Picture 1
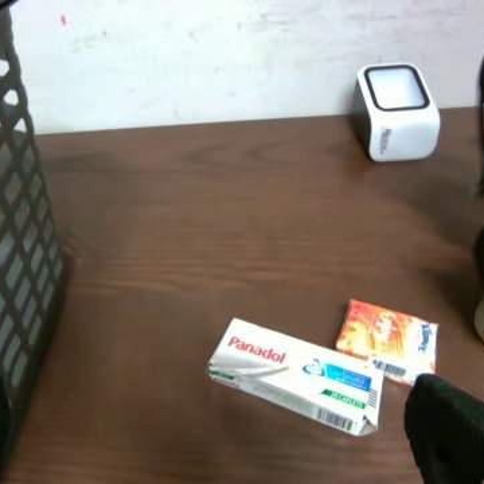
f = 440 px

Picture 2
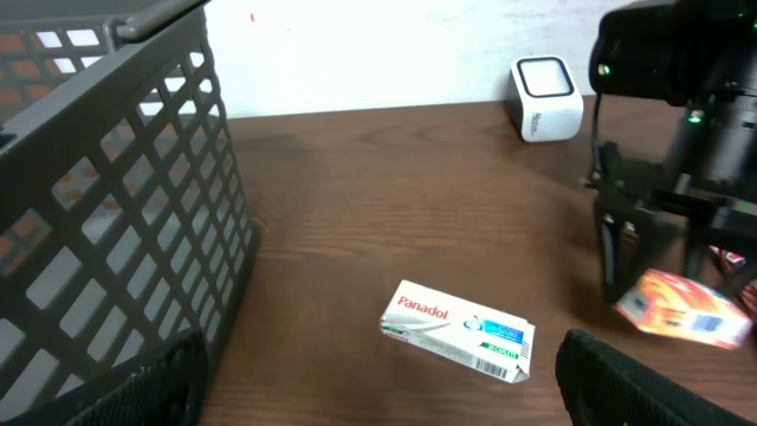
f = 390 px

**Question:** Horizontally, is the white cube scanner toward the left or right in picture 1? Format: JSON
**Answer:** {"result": "right"}

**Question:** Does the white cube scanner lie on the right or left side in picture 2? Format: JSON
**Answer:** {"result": "right"}

